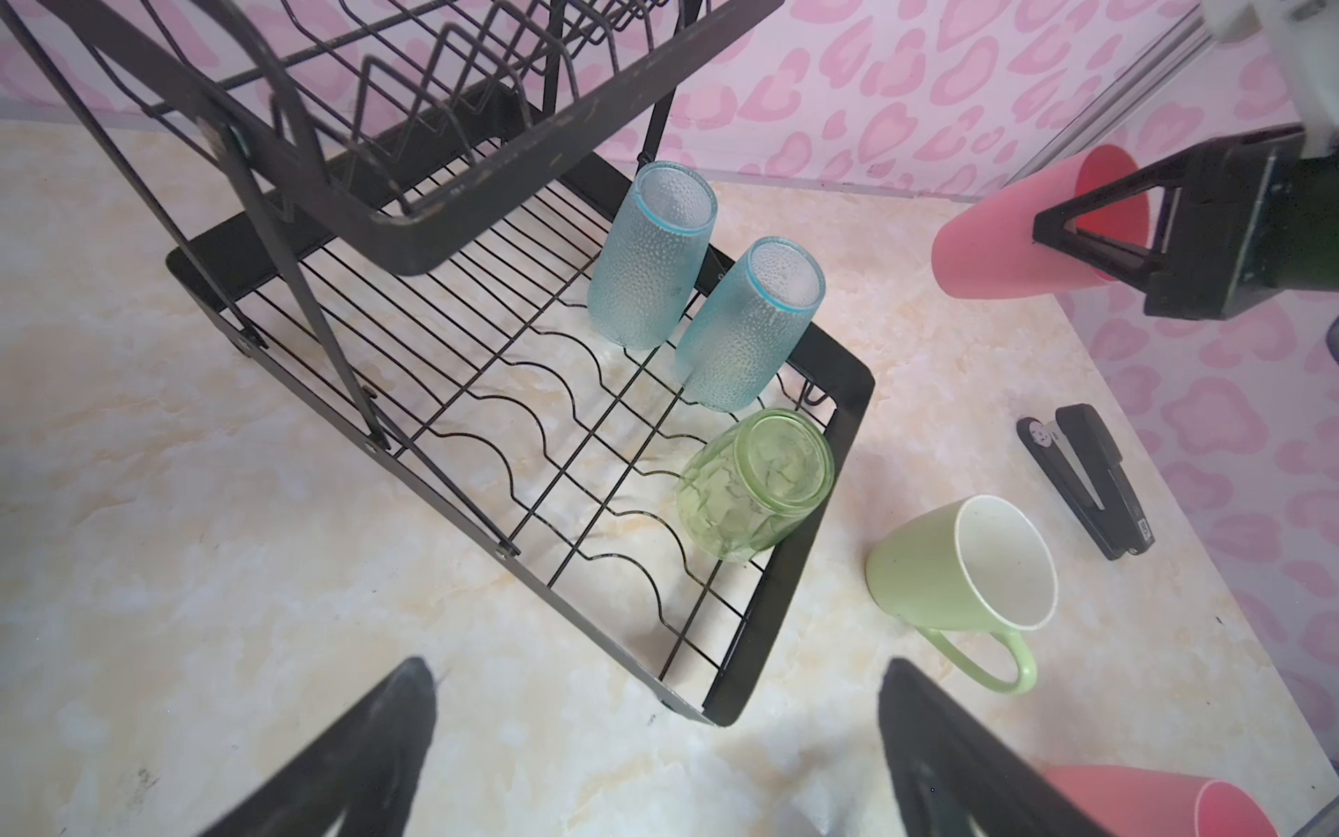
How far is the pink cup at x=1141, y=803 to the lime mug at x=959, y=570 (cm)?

The distance is about 18.7 centimeters.

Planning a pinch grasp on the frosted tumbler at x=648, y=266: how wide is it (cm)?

roughly 6.6 centimeters

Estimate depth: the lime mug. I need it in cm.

About 30.0 centimeters from the camera.

